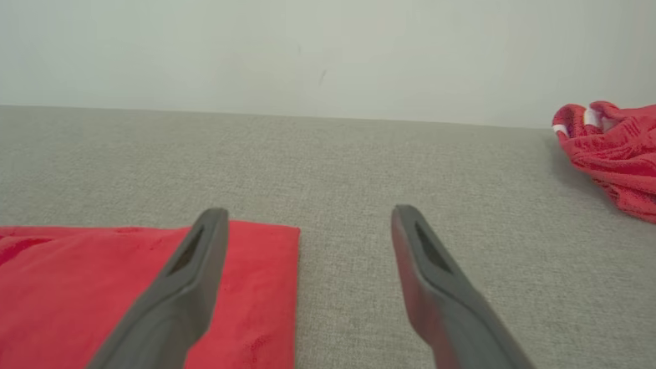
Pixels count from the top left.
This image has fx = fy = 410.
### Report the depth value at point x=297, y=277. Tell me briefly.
Point x=297, y=277 lies at roughly 8.8 inches from the camera.

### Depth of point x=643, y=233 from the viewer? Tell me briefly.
The camera depth at point x=643, y=233 is 10.4 inches.

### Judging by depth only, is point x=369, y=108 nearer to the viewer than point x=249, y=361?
no

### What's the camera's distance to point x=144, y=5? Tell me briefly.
The camera is separated from point x=144, y=5 by 23.6 inches.

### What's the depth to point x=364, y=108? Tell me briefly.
Point x=364, y=108 sits 24.3 inches from the camera.

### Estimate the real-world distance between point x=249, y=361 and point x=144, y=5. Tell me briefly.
As the crow flies, point x=249, y=361 to point x=144, y=5 is 23.3 inches.

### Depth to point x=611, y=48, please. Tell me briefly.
Judging by eye, point x=611, y=48 is 20.5 inches from the camera.

